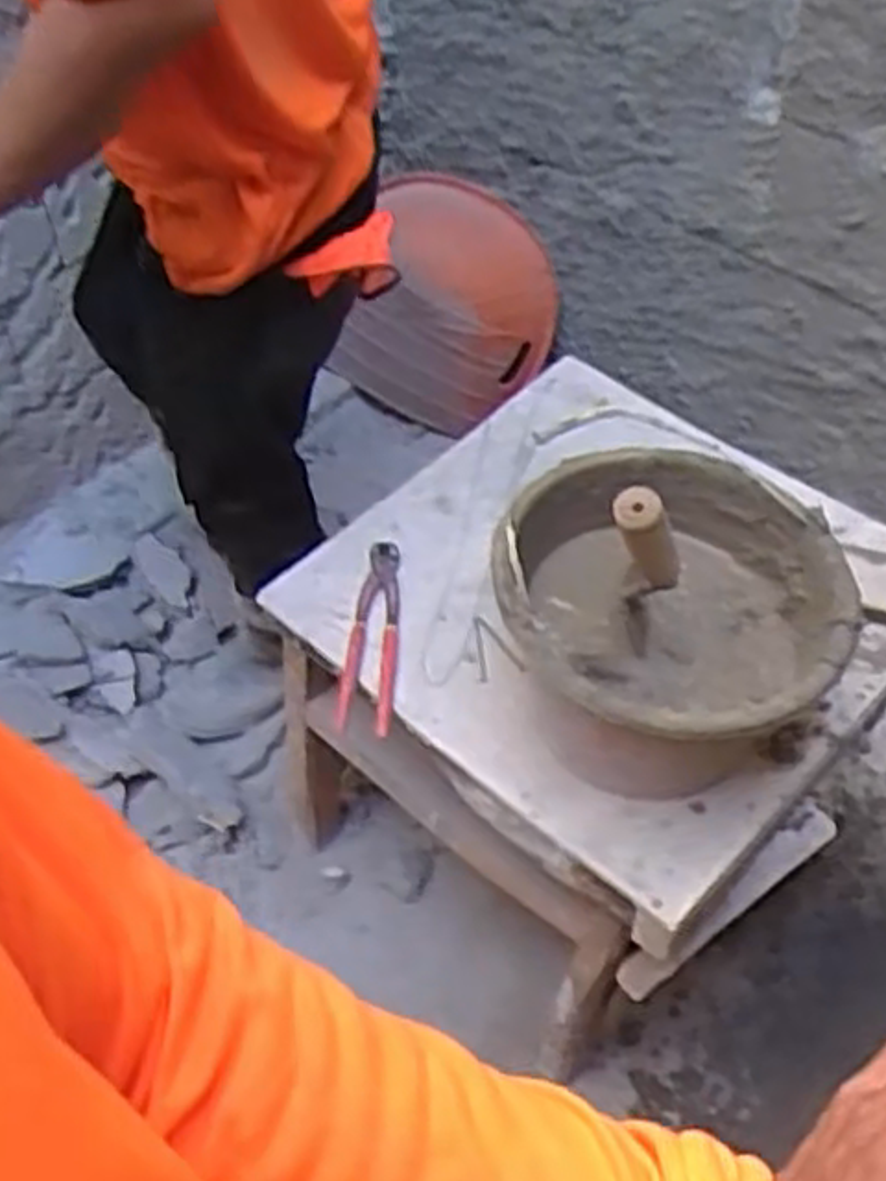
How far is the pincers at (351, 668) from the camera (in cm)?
110.4
